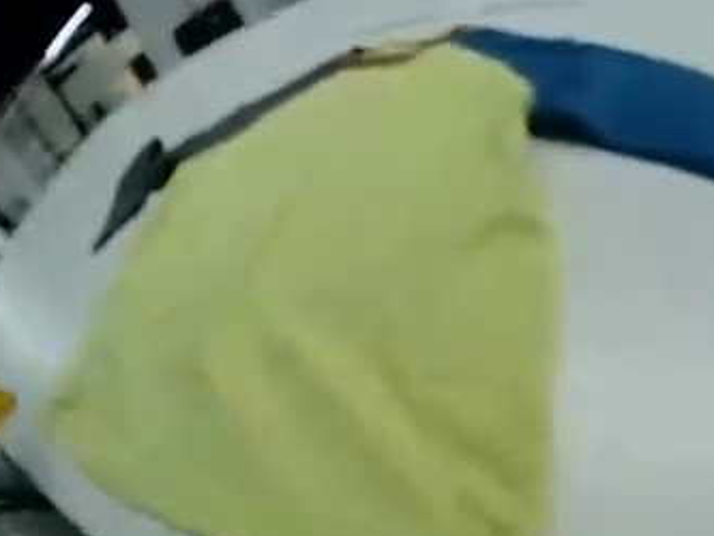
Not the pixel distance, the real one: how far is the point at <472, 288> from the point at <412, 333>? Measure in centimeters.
That's roughly 2.8 cm.
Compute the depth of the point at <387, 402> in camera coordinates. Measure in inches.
The point at <387, 402> sits about 5.9 in away.
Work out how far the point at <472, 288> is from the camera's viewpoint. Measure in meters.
Roughly 0.163 m from the viewpoint.
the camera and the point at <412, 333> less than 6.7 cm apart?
No
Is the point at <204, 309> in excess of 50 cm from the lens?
No
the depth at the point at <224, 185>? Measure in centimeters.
The depth is 33.4 cm.
